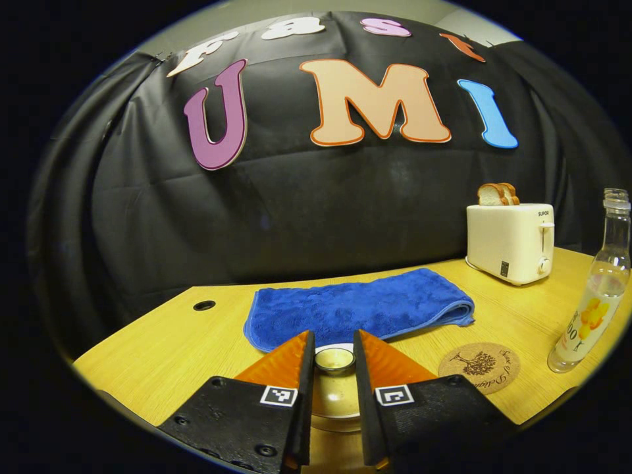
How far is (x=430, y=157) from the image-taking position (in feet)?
1.310

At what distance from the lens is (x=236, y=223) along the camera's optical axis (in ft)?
1.589

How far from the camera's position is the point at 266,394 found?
5.9 centimetres

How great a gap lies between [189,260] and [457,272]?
2.222 ft

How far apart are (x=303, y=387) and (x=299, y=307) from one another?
21.5 centimetres

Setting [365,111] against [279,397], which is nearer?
[279,397]

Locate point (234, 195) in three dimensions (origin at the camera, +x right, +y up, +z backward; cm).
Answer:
(-19.4, 11.1, -46.7)

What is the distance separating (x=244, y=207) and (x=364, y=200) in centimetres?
27.4

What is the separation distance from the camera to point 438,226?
0.439m

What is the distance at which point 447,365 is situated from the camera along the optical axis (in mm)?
138

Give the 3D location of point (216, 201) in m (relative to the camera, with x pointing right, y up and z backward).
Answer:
(-0.249, 0.099, -0.476)

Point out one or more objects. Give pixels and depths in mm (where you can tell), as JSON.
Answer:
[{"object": "beige ceramic teacup lid", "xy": [335, 388]}, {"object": "pale wooden table", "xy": [176, 349], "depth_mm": 214}]

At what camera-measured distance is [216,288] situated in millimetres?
504

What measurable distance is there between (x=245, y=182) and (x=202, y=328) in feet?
1.171

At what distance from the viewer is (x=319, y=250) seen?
48.4 centimetres

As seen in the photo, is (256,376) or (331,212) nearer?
(256,376)

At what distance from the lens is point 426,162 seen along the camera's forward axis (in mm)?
404

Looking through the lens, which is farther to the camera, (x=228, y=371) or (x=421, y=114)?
(x=421, y=114)
